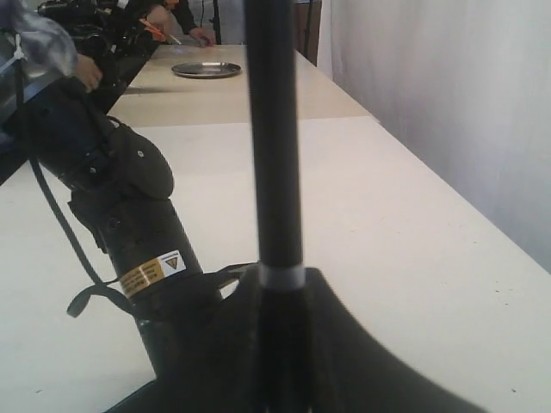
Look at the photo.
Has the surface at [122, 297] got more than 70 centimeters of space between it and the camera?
No.
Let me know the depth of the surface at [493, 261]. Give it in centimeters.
52.1 centimeters.
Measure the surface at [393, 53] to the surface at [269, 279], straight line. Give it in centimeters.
120.4 centimeters.
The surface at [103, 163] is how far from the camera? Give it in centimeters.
29.9 centimeters.
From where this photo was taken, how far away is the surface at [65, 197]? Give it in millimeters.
675 millimeters.
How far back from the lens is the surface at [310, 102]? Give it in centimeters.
122.9 centimeters.
